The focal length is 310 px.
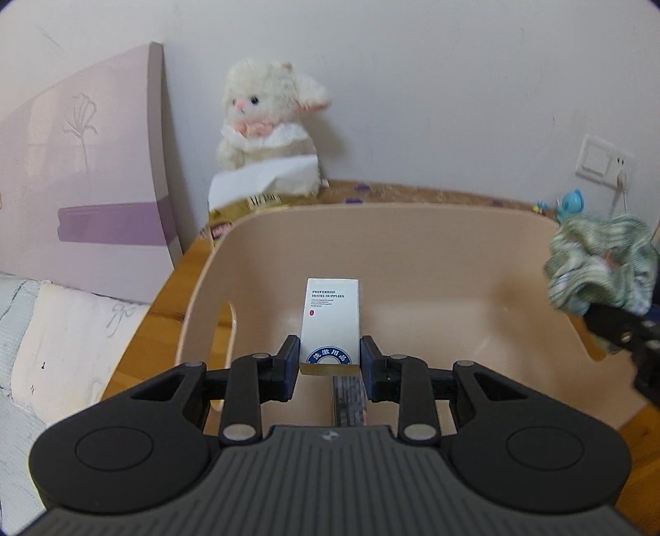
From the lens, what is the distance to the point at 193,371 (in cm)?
8.8

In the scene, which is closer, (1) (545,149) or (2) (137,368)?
(2) (137,368)

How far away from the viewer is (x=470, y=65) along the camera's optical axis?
36.8 centimetres

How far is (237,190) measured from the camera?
328mm

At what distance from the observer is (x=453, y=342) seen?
0.887 feet

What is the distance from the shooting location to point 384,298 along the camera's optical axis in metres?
0.291

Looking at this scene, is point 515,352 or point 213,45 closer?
point 515,352

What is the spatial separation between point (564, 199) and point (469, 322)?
0.382 metres

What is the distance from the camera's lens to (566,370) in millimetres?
201

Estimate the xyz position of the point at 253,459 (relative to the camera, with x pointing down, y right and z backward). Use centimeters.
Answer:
(3.8, -1.5, -5.1)

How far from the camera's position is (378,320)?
293mm

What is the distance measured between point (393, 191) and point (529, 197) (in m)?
0.281

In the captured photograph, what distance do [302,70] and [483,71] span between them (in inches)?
11.39

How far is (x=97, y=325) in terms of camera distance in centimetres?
57.0

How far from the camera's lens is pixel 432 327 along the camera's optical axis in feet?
0.929

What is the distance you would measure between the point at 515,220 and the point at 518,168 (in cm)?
31.9

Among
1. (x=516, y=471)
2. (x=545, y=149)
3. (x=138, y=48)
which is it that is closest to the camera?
(x=516, y=471)

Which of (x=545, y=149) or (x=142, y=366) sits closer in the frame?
(x=142, y=366)

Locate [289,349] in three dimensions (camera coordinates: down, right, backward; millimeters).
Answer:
(34, -17, -126)

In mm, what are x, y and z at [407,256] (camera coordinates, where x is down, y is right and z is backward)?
(-11, 67, -262)

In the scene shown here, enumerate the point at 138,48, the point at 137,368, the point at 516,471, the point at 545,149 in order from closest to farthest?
the point at 516,471 < the point at 137,368 < the point at 138,48 < the point at 545,149

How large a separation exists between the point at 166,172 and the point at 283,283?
0.450 m

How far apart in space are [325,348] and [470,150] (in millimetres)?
473
